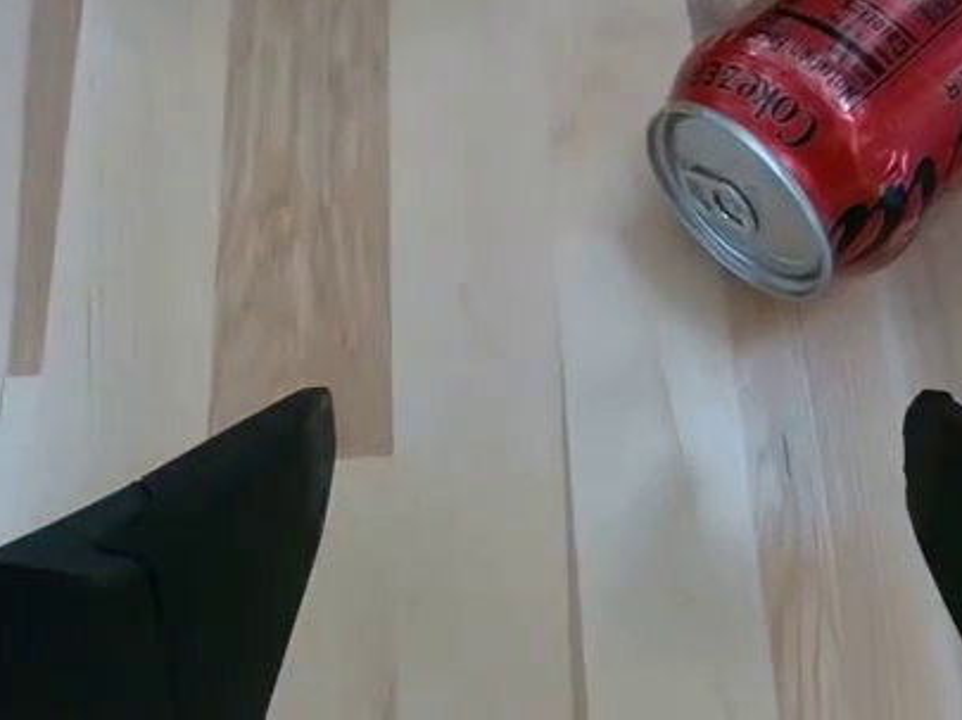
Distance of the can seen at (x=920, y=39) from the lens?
The estimated depth of the can seen at (x=920, y=39) from the camera is 14.9 centimetres.
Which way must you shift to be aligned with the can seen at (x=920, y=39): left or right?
To line up with the can seen at (x=920, y=39), the gripper must shift right.
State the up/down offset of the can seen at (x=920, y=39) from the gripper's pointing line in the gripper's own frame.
The TCP, moving up or down in the tool frame to center on the can seen at (x=920, y=39), needs to go 5.0 centimetres up.
